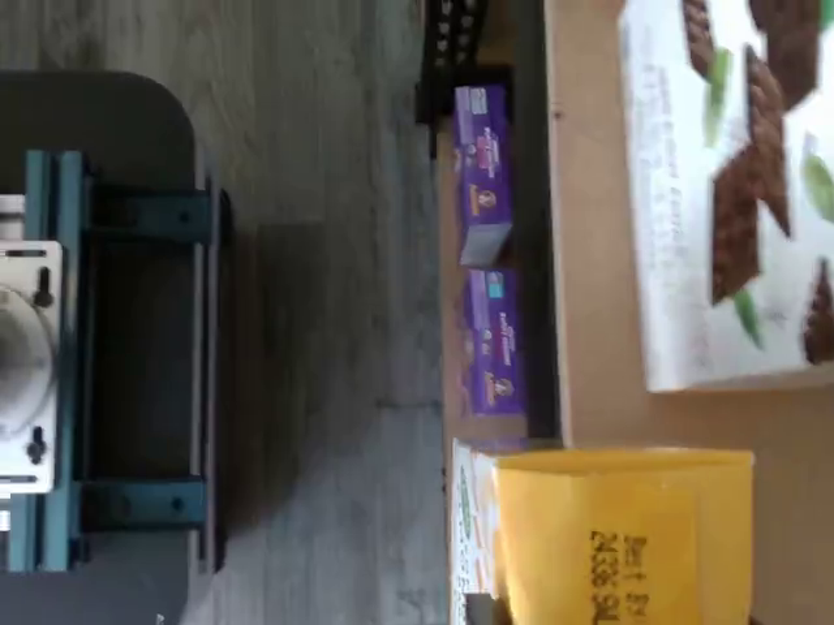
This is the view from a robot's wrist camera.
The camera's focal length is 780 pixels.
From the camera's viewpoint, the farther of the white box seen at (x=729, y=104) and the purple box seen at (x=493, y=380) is the purple box.
